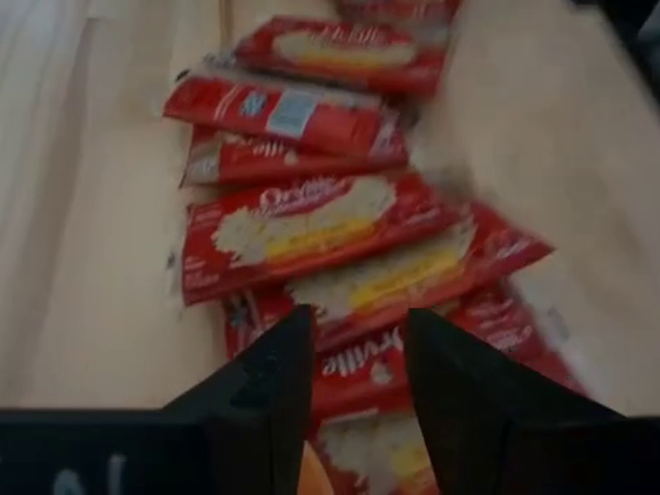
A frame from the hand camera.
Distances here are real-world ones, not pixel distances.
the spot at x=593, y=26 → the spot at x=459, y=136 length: 17cm
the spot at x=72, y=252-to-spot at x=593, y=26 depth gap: 8cm
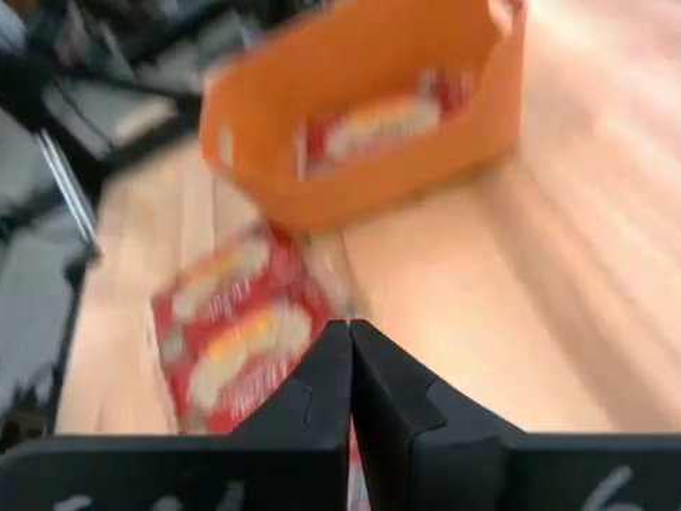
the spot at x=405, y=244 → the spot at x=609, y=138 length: 18cm
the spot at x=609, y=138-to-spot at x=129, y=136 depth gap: 32cm
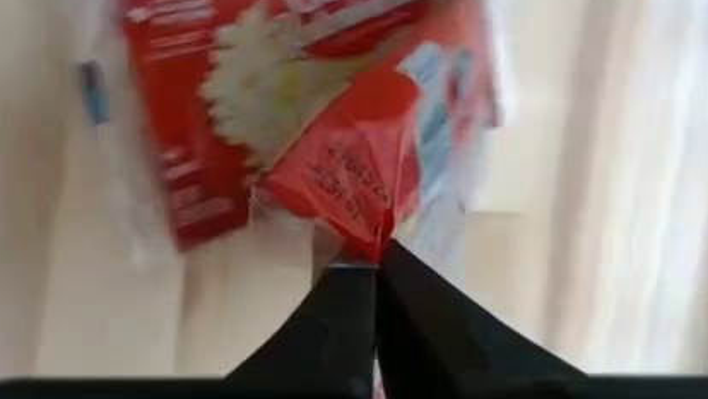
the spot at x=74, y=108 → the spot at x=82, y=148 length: 1cm
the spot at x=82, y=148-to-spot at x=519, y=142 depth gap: 12cm
